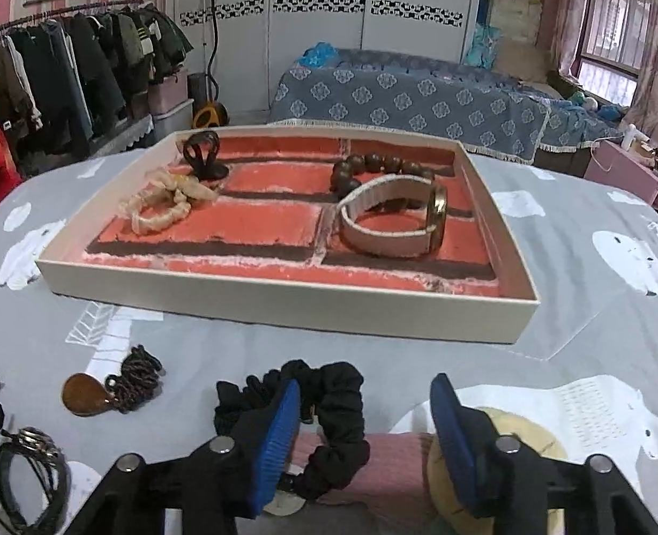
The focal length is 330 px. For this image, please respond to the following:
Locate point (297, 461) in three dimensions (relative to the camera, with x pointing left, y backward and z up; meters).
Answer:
(0.013, -0.105, -0.070)

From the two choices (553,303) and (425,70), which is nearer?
(553,303)

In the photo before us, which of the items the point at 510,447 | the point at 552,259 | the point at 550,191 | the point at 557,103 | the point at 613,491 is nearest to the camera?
the point at 613,491

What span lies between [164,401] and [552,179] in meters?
0.448

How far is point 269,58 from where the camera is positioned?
2.815 metres

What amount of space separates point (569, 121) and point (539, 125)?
0.650 feet

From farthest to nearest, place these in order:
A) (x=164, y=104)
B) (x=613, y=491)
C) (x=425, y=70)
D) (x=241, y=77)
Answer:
1. (x=241, y=77)
2. (x=425, y=70)
3. (x=164, y=104)
4. (x=613, y=491)

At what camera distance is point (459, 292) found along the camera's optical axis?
7.55 inches

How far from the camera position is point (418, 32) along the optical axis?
8.424ft

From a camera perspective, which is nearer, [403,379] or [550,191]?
[403,379]

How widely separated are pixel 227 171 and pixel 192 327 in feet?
0.642

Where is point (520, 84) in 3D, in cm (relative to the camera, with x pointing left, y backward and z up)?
(-176.5, -244.1, 182.3)

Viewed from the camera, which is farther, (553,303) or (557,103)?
(557,103)

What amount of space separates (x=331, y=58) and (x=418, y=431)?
2811 millimetres

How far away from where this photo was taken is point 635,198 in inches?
13.06

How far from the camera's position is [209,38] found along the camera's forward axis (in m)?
2.545

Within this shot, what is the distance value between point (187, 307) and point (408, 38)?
346.0 cm

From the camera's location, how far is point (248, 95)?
10.000ft

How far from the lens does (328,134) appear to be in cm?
33.5

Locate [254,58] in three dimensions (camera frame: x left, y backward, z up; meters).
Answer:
(0.798, -2.810, 2.117)

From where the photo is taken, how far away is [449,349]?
0.161 metres

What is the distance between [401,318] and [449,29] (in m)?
3.549

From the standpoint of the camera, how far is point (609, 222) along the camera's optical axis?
26.6 centimetres
